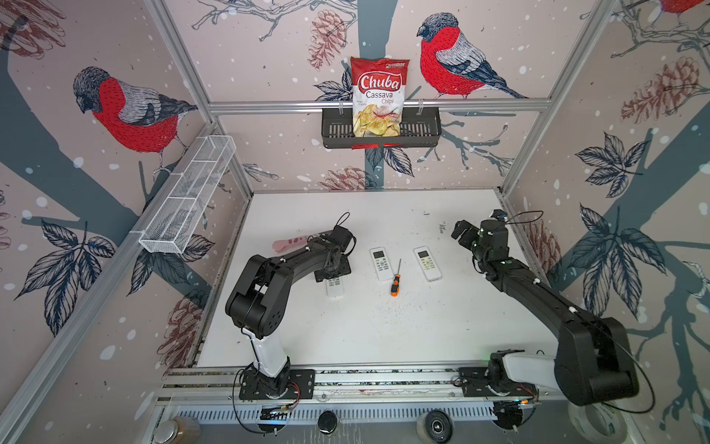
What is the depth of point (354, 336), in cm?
83.6
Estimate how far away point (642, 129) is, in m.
0.64
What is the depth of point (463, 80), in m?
0.92
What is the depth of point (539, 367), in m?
0.53
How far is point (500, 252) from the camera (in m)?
0.68
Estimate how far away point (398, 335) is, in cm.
83.8
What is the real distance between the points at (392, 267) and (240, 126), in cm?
78.0
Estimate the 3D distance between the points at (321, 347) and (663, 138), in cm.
100.2
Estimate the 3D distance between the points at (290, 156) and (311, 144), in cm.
11.9
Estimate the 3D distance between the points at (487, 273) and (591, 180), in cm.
46.2
